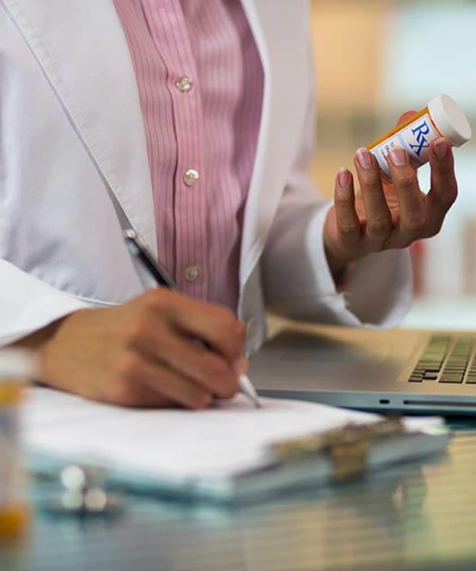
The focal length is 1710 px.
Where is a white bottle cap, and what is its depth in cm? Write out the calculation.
Location: (450, 120)
Opposite edges: (435, 97), (465, 142)
Apparent size = sqrt((465 - 435)**2 + (142 - 97)**2) = 54 px
Actual size ~ 4.1 cm
Depth = focal length * actual size / apparent size = 1710 * 4.1 / 54 = 129.8 cm
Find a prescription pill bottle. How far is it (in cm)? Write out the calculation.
Location: (424, 132)
Opposite edges: (376, 157), (462, 113)
Apparent size = sqrt((462 - 376)**2 + (157 - 113)**2) = 97 px
Actual size ~ 7.4 cm
Depth = focal length * actual size / apparent size = 1710 * 7.4 / 97 = 130.5 cm
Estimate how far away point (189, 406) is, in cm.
109.5
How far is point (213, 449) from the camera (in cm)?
97.9
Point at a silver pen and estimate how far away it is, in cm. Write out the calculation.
Location: (168, 283)
Opposite edges: (125, 230), (259, 406)
Apparent size = sqrt((259 - 125)**2 + (406 - 230)**2) = 221 px
Actual size ~ 14.7 cm
Depth = focal length * actual size / apparent size = 1710 * 14.7 / 221 = 113.7 cm
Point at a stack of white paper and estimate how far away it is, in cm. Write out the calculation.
Location: (171, 434)
Opposite edges: (23, 434), (425, 422)
Apparent size = sqrt((425 - 23)**2 + (434 - 422)**2) = 402 px
Actual size ~ 23.9 cm
Depth = focal length * actual size / apparent size = 1710 * 23.9 / 402 = 101.7 cm
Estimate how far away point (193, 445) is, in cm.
98.7
